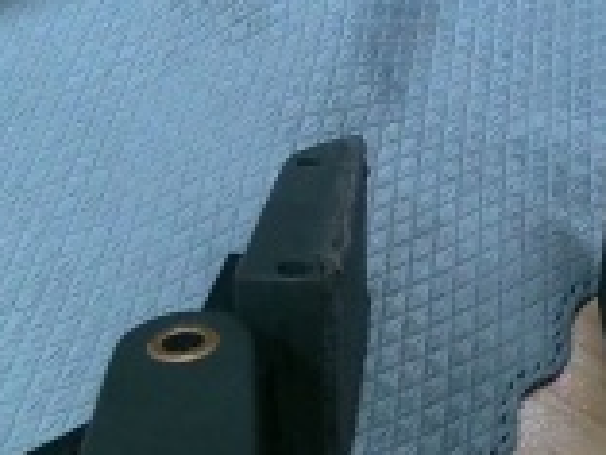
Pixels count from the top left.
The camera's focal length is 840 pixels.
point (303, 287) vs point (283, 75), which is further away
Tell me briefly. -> Point (283, 75).
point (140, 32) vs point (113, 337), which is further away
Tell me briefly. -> Point (140, 32).
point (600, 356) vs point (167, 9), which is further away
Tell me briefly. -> Point (167, 9).
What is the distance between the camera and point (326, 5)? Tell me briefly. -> The depth is 0.121 meters.
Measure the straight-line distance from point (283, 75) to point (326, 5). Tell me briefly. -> About 0.014 meters.
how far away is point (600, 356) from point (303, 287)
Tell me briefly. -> Estimated: 0.051 meters.
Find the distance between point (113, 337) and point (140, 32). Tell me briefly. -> Around 0.048 meters.
